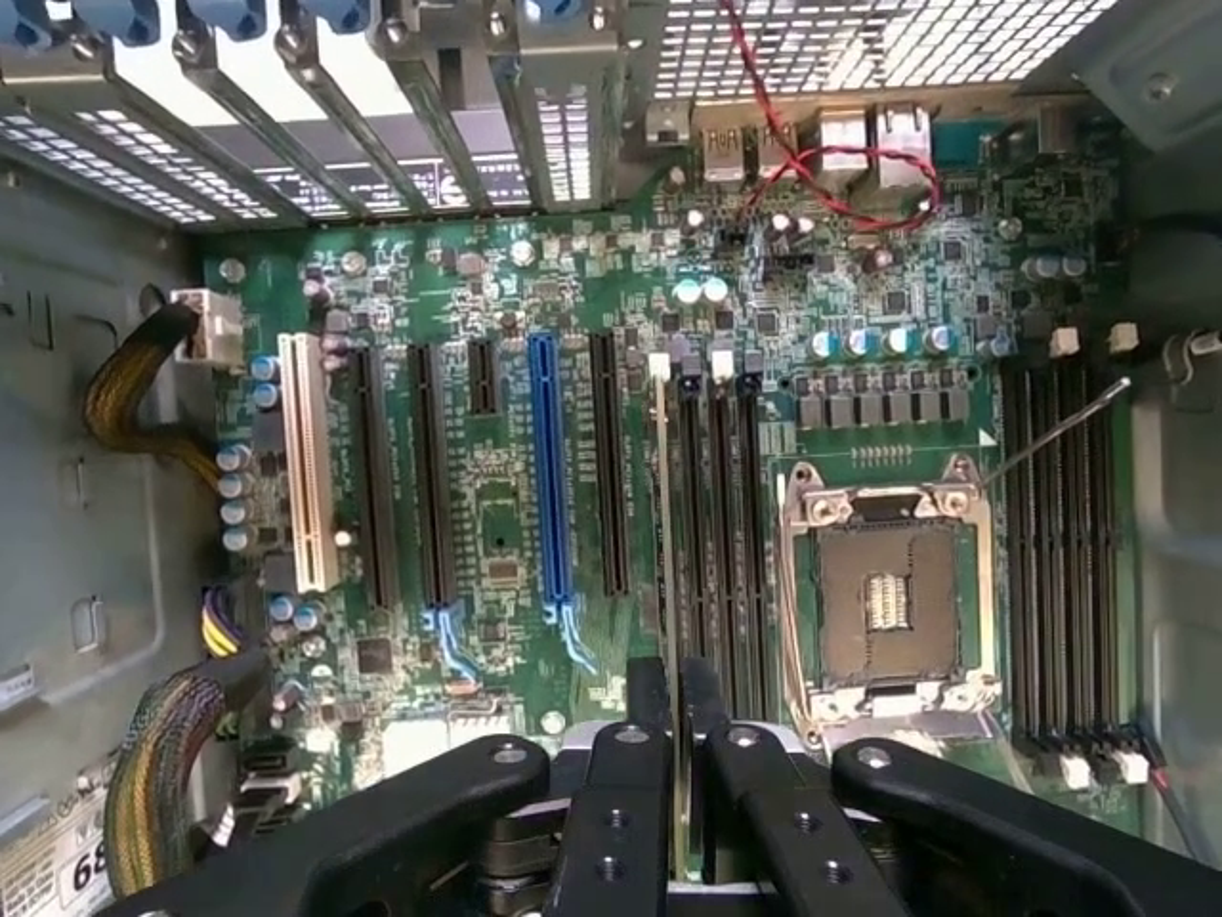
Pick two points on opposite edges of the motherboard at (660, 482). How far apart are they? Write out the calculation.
Real size ≈ 31.3 cm
Edge pixels: (222, 489), (1125, 475)
Apparent size = √((1125 − 222)² + (489 − 475)²) = 903 px
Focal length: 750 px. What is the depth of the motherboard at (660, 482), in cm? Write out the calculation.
Distance from the camera = focal length × real size ÷ apparent size = 750 × 31.3 ÷ 903 = 26.0 cm
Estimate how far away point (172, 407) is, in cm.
24.1
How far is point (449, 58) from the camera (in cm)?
15.4
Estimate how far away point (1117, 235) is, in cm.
26.0
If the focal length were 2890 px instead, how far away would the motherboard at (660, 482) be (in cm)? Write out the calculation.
Distance from the camera = focal length × real size ÷ apparent size = 2890 × 31.3 ÷ 903 = 100.2 cm
